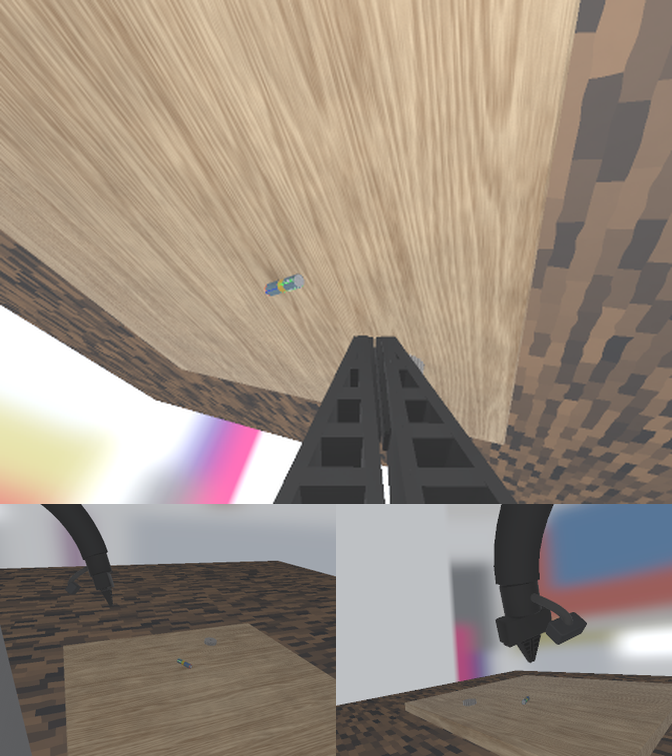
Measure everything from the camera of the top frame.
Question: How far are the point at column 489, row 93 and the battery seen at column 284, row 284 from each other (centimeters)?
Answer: It's about 25.8 centimeters.

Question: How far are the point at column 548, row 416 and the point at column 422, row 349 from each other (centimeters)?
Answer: It's about 197.1 centimeters.

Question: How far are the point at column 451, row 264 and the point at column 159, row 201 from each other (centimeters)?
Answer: It's about 27.1 centimeters.

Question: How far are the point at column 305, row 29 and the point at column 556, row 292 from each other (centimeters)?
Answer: It's about 126.7 centimeters.

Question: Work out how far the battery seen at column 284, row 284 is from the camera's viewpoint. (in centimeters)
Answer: 37.5 centimeters from the camera.

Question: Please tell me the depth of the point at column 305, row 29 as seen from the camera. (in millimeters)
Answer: Around 188 millimeters.

